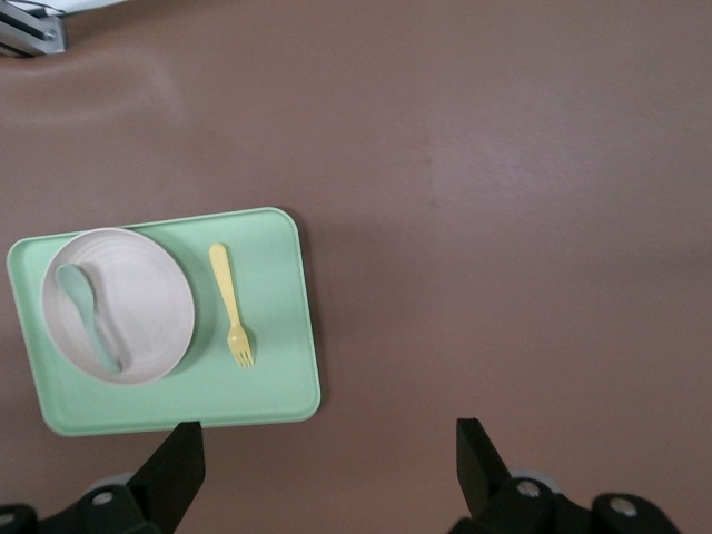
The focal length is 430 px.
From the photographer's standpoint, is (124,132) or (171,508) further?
(124,132)

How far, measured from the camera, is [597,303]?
0.491m

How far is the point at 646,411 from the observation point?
50.4cm

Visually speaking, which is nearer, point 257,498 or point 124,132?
point 124,132

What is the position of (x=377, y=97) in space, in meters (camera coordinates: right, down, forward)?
(0.021, -0.192, 0.480)

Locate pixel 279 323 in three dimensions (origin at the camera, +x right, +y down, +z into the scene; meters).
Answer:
(-0.097, 0.067, 0.529)

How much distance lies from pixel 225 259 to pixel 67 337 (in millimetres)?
237

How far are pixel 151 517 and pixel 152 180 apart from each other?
0.483 m

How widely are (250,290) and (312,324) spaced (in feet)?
0.279

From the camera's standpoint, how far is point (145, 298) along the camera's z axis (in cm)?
53.7

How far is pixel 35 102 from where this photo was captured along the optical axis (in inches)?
20.40

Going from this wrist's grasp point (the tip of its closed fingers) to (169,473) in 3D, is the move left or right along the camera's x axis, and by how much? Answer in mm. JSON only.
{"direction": "left", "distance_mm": 43}

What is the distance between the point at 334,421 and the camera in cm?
54.3

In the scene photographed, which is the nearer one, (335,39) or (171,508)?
(171,508)

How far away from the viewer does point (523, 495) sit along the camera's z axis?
101 millimetres

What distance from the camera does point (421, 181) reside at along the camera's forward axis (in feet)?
1.606

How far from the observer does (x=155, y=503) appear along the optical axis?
0.375 feet

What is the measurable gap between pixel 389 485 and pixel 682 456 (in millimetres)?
352

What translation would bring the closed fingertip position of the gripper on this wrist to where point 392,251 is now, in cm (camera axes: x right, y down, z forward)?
(5.0, -7.9, 34.1)

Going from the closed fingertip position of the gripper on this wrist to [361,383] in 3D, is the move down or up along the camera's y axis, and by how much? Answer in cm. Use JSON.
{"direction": "down", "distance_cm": 8.2}

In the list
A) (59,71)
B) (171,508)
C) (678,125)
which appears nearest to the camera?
(171,508)

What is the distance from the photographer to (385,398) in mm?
533

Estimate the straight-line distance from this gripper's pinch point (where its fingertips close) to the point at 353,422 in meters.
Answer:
0.400

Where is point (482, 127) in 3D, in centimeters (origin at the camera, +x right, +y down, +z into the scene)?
(13.7, -15.6, 47.4)

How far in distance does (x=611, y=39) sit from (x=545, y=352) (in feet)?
1.140

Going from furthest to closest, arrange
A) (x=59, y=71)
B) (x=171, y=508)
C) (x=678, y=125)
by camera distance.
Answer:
(x=59, y=71)
(x=678, y=125)
(x=171, y=508)

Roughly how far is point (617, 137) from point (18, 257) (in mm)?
732
